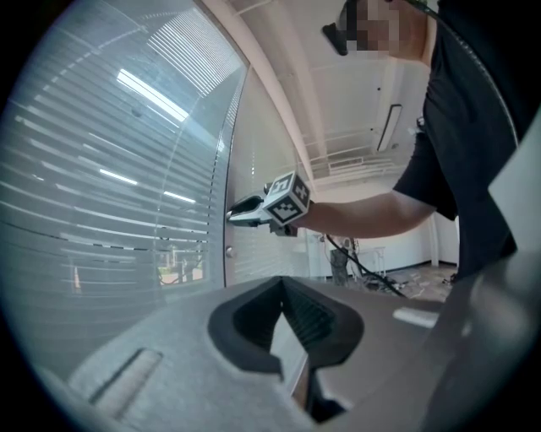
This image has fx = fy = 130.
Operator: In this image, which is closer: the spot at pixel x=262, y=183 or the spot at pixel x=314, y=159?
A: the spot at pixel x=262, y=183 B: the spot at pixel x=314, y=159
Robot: A
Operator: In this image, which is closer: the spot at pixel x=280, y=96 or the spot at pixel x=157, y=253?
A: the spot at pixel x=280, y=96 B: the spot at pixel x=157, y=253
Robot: B
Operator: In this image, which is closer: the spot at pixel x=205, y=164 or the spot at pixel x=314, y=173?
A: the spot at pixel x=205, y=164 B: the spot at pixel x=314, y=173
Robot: A
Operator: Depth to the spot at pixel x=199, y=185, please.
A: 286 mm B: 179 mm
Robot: A
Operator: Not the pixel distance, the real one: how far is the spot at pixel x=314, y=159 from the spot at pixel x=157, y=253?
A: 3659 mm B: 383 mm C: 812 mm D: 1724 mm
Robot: A
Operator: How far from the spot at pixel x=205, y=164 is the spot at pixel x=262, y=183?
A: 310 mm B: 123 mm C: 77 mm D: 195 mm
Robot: A
